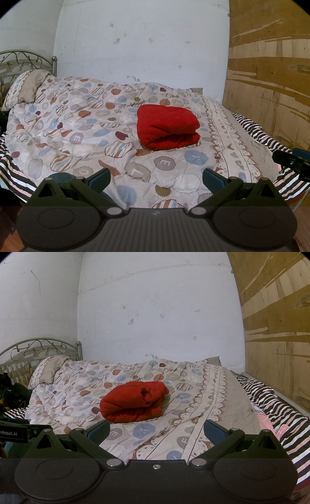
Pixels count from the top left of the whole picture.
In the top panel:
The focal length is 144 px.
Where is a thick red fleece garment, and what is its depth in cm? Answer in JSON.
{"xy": [167, 127], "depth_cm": 39.8}
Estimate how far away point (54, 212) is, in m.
0.046
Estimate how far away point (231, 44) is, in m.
1.342
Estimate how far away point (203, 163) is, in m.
0.369
